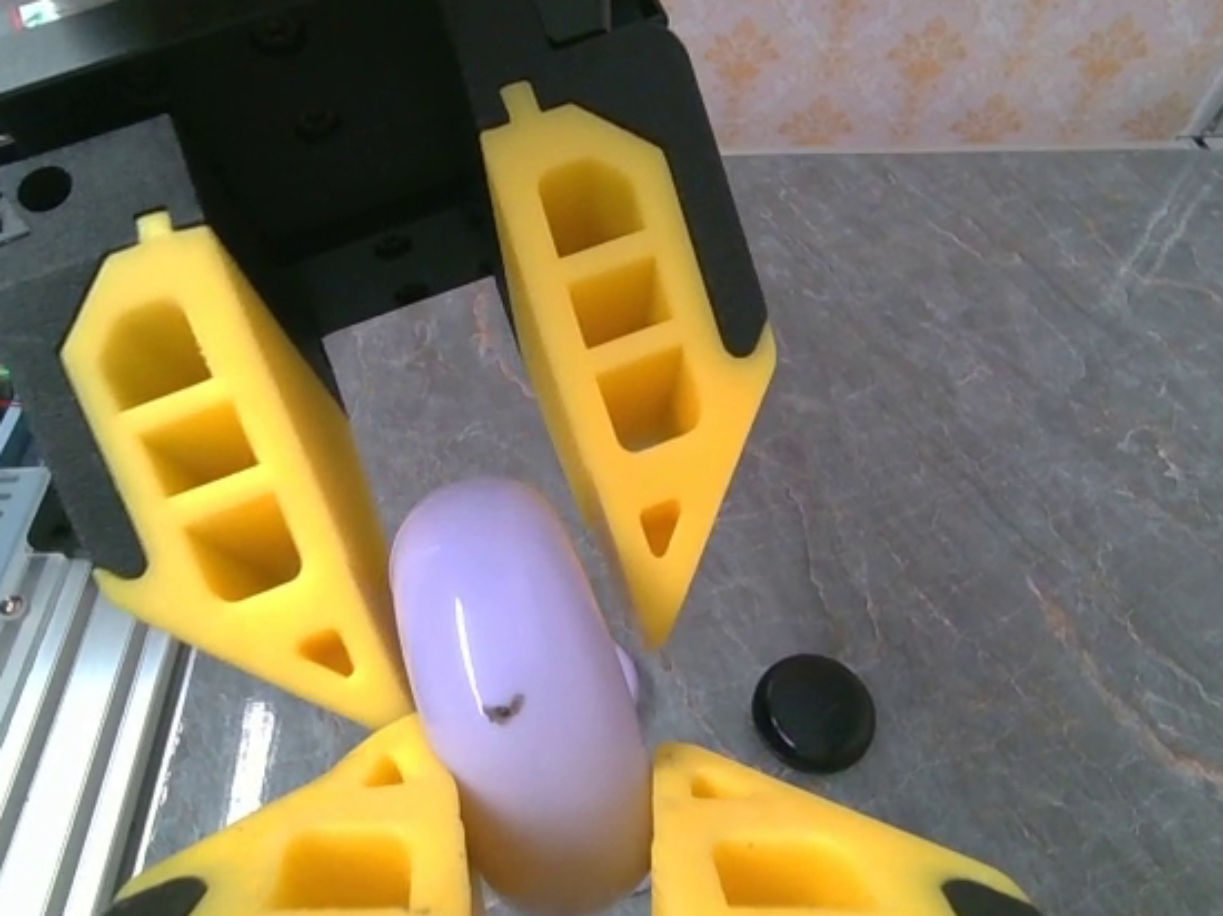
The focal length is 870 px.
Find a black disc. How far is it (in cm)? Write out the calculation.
Pixel: (812, 710)
Edges: (775, 753), (854, 674)
Size in the image = √((854 − 775)² + (753 − 674)²) = 112 px
Physical size ≈ 4.7 cm
Depth = focal length × physical size ÷ size in the image = 870 × 4.7 ÷ 112 = 36.5 cm
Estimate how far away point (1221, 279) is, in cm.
54.5
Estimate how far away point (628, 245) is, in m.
0.099
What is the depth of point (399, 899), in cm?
7.3
